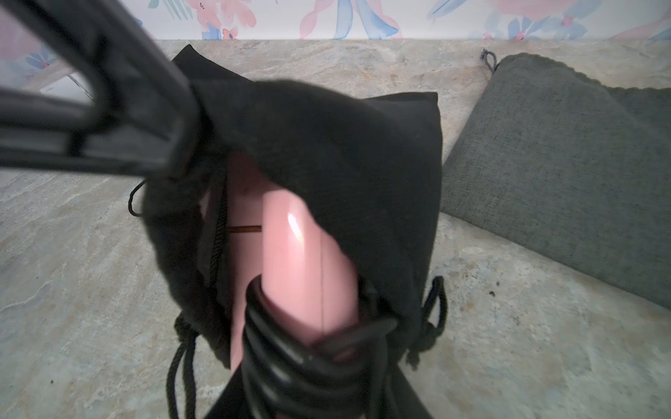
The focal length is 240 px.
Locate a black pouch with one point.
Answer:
(344, 144)

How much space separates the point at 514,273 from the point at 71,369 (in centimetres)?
42.1

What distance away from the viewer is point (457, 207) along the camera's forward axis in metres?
0.25

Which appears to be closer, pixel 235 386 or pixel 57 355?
pixel 235 386

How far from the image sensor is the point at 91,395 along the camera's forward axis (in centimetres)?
20.4

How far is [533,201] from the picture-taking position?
233mm

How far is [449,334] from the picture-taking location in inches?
8.05

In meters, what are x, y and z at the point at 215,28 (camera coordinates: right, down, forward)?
(-0.232, -0.371, 0.517)

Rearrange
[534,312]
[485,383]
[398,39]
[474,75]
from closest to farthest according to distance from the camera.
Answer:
[485,383] → [534,312] → [474,75] → [398,39]

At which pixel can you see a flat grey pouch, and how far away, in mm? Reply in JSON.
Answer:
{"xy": [563, 152], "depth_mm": 253}

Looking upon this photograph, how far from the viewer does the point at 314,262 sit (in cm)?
6.9

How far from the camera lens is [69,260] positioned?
0.28m

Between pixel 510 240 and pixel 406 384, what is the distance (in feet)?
0.75

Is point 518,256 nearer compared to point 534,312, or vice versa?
point 534,312

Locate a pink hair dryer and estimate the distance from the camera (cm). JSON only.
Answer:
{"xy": [304, 261], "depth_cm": 6.9}

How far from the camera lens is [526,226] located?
0.736 ft

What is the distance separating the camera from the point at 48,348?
0.23 meters

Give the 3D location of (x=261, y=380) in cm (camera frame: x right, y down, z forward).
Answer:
(-1.5, 4.1, 6.1)

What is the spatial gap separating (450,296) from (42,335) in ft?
1.32

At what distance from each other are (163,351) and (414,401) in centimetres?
24.2
